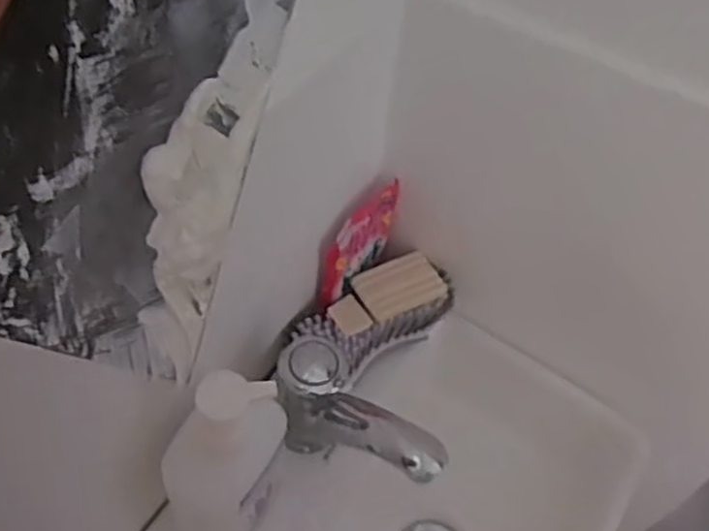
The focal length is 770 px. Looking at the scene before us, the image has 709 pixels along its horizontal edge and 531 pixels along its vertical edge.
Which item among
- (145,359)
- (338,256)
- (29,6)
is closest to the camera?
(29,6)

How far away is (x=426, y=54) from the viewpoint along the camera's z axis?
55.0 cm

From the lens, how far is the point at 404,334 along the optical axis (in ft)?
2.226

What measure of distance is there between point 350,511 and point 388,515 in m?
0.035

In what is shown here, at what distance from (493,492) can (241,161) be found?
1.850 feet

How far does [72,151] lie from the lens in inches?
8.04

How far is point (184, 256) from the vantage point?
0.733 ft

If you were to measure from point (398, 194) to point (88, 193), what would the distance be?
0.465 m

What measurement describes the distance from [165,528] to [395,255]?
303 millimetres

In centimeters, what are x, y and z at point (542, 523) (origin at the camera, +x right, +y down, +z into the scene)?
(16.4, 22.6, 68.3)

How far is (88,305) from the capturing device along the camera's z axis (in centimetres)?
22.7

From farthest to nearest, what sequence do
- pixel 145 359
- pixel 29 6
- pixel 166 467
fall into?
1. pixel 166 467
2. pixel 145 359
3. pixel 29 6

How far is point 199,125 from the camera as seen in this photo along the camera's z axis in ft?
0.688

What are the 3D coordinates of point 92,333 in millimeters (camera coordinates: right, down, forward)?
(-79, 21, 232)

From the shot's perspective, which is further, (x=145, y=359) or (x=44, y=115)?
(x=145, y=359)

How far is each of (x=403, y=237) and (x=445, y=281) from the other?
0.055 meters

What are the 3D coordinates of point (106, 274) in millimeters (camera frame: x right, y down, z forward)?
(-72, 3, 223)

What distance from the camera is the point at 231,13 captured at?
200 mm

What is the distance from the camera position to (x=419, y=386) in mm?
726

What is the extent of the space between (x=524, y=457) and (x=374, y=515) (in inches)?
5.77

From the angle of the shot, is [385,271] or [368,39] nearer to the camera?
[368,39]

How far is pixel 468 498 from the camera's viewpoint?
0.710 meters

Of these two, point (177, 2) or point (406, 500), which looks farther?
point (406, 500)
